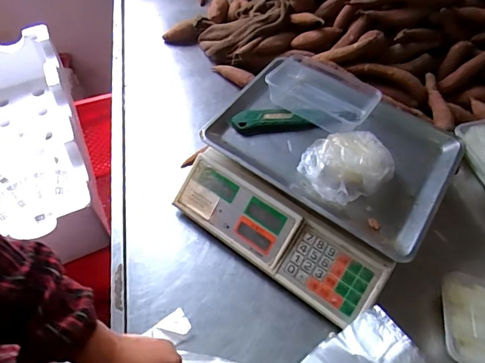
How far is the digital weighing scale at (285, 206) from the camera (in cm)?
59.5
